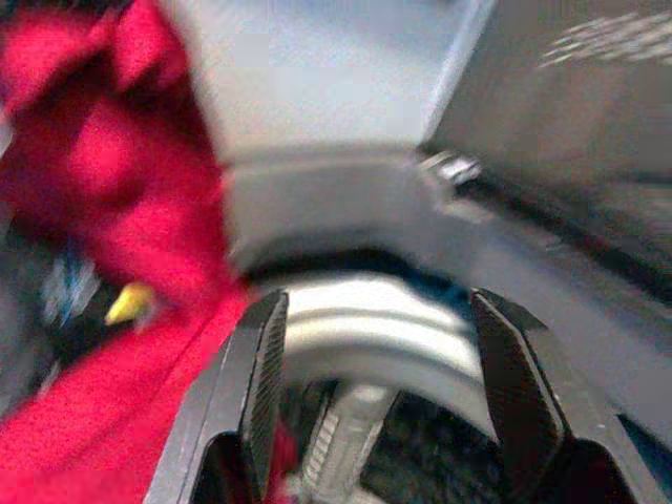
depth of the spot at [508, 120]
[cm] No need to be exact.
37 centimetres

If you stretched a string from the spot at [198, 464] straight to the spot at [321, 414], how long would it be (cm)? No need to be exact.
45 centimetres

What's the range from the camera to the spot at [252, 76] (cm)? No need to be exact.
45 centimetres

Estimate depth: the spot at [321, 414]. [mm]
481 millimetres

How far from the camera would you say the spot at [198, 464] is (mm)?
62 millimetres

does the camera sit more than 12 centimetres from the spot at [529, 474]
no

